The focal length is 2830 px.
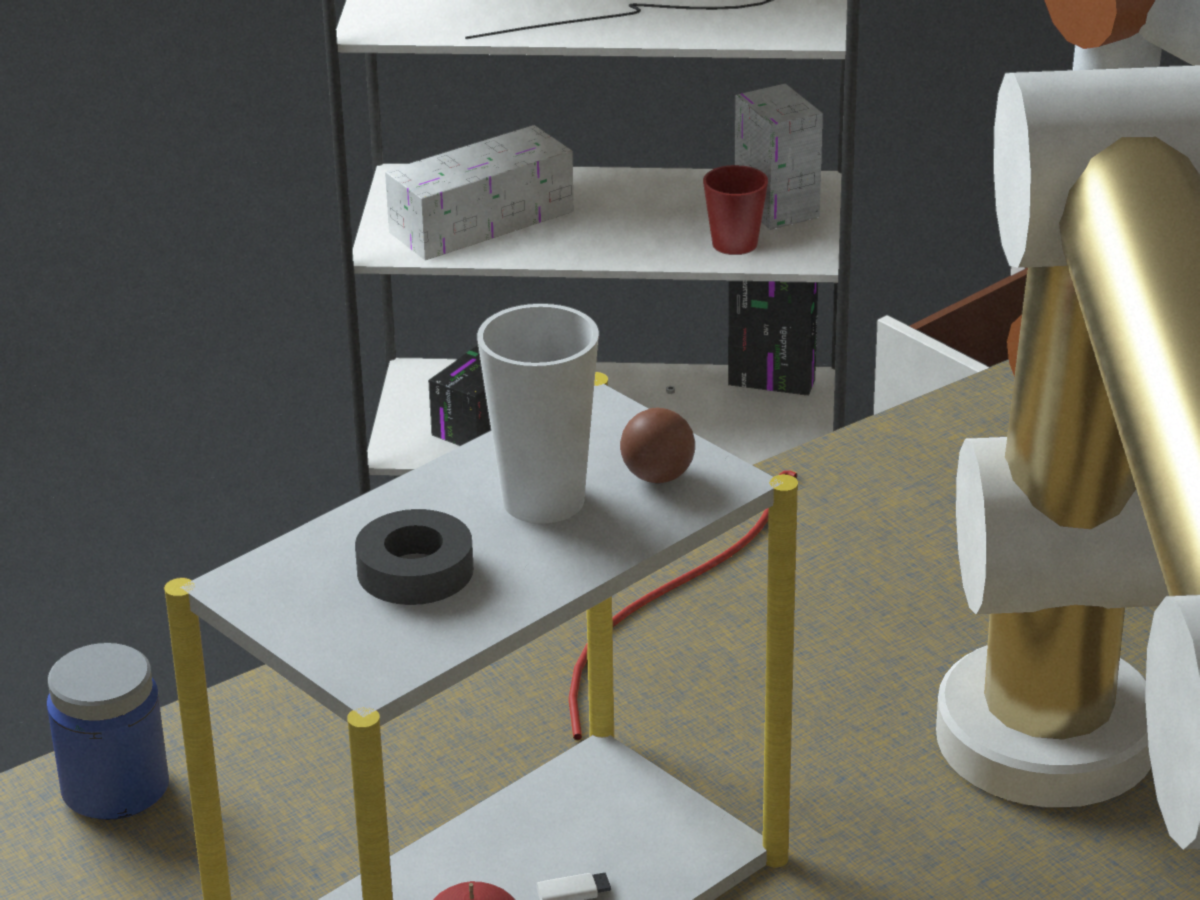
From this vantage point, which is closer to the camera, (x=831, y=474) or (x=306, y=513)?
(x=831, y=474)

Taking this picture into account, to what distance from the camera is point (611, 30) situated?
283.0cm

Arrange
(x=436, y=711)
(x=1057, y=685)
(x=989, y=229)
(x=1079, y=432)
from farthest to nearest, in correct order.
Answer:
(x=989, y=229) > (x=436, y=711) > (x=1057, y=685) > (x=1079, y=432)

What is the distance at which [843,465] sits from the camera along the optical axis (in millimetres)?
2134

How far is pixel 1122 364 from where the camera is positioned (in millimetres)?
1402

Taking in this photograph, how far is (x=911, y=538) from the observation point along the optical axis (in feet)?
6.732

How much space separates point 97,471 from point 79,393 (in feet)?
0.639

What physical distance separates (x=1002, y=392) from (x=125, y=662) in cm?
77.3

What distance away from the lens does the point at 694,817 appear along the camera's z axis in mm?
1779

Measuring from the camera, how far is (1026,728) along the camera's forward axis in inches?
70.98

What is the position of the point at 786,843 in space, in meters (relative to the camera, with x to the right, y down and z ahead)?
(0.115, 0.243, 1.749)

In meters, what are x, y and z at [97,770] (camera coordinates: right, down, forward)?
(-0.315, 0.201, 1.775)

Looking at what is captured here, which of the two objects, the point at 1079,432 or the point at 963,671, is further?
the point at 963,671

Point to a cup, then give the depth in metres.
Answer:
[540, 406], 1.528 metres

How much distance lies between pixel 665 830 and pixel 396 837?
17.0 centimetres

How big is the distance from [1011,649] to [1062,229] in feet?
1.169

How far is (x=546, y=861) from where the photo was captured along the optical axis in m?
1.746

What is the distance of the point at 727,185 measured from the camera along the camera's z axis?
116.90 inches
